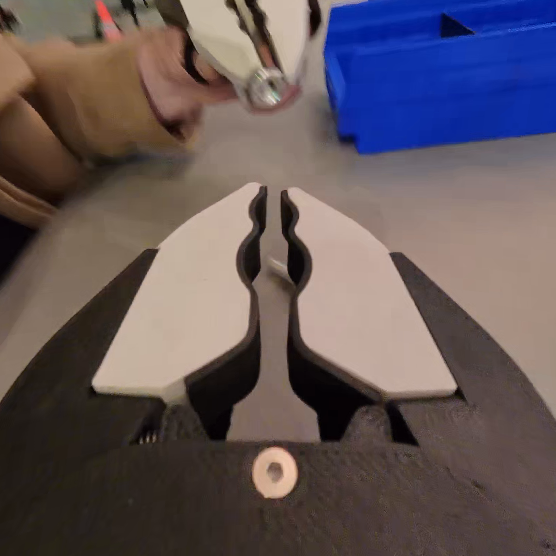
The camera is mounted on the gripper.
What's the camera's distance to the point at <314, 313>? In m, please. 0.081 m.
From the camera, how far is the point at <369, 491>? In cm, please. 5.5 cm.
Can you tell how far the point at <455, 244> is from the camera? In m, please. 0.262 m.
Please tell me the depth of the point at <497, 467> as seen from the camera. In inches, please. 2.4 in.
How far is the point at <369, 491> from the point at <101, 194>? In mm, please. 397 mm.
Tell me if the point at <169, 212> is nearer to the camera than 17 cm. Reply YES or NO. NO.
